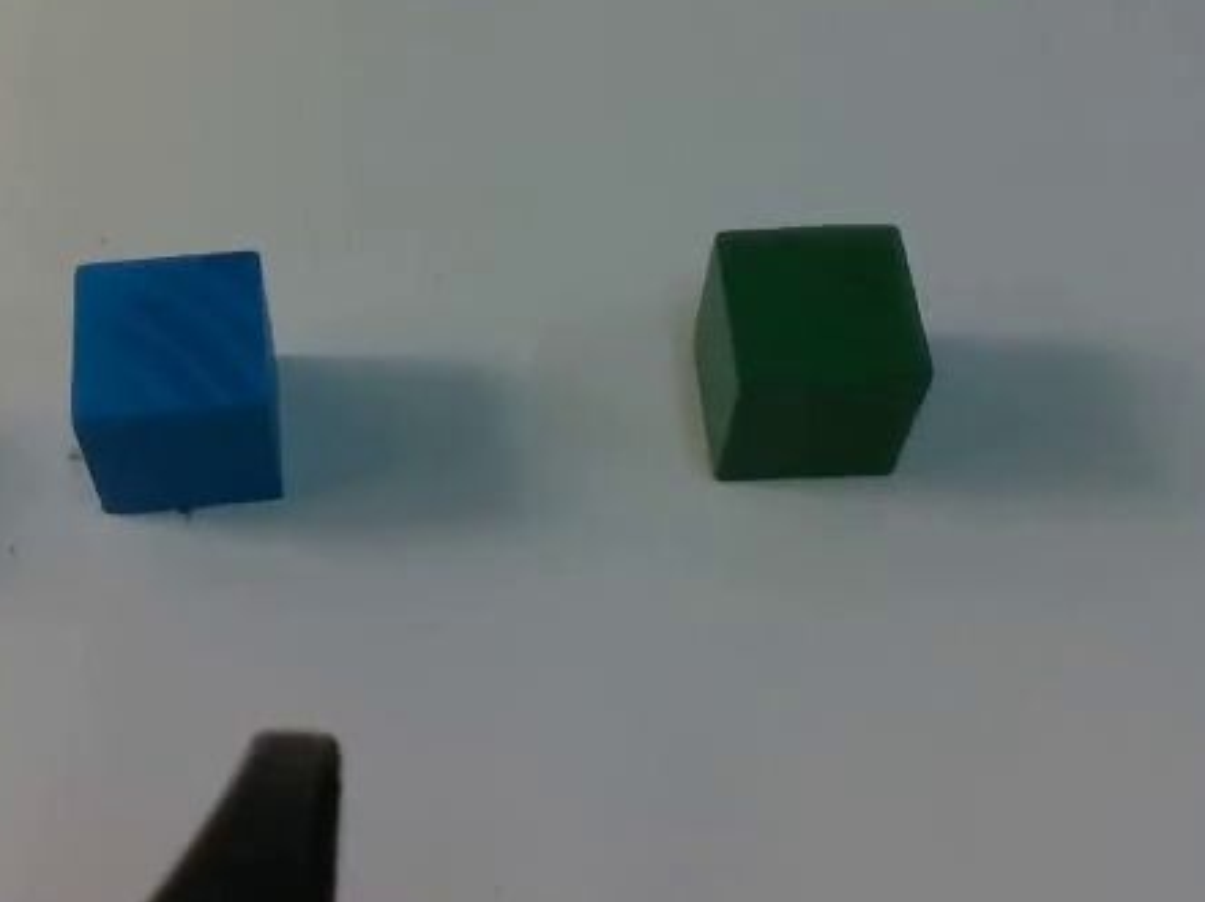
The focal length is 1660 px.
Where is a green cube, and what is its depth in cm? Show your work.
Location: (815, 353)
Edge pixels: (809, 228), (817, 477)
Apparent size = sqrt((817 - 809)^2 + (477 - 228)^2) = 249 px
True size ≈ 6.7 cm
Distance from the camera = focal length * true size / apparent size = 1660 * 6.7 / 249 = 44.7 cm
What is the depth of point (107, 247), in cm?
50.8
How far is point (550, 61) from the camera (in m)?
0.546
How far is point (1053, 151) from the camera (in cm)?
51.8
